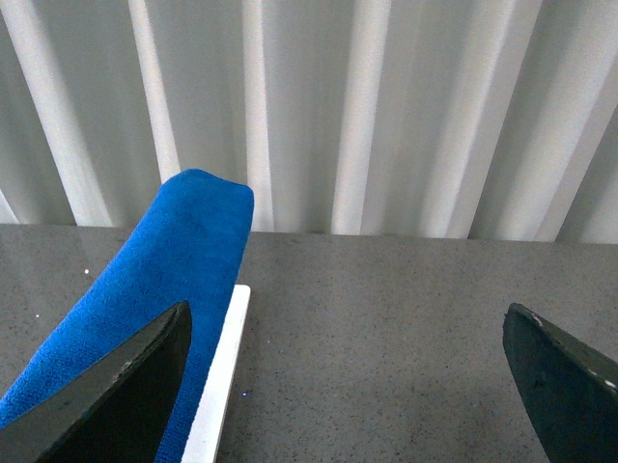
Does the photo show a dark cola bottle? no
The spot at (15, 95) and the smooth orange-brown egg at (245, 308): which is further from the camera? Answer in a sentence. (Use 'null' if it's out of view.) null
Give me the depth of the spot at (458, 443). [cm] Tell me briefly. Estimated at 36 cm.
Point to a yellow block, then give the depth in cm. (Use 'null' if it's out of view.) null
Find the towel and give the pixel. (Use 'null' if it's out of view.) (155, 280)
